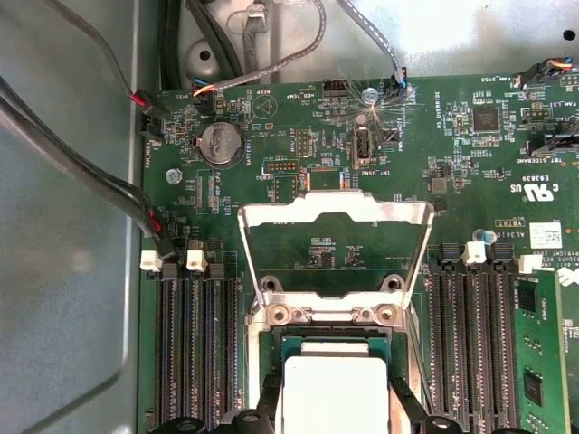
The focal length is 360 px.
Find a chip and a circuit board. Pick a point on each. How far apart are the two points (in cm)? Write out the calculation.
Chip: pixel (485, 117), depth ~ 16.3 cm
Circuit board: pixel (449, 145), depth ~ 16.3 cm
Gap in the image plane ~ 2.1 cm
Depth gap = 16.3 - 16.3 = 0.0 cm
Straight-line distance = sqrt(gap in the image plane**2 + depth gap**2) = sqrt(2.1**2 + 0.0**2) = 2.1 cm
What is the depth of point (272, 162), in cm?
17.0
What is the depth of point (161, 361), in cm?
16.5
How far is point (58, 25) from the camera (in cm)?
12.3
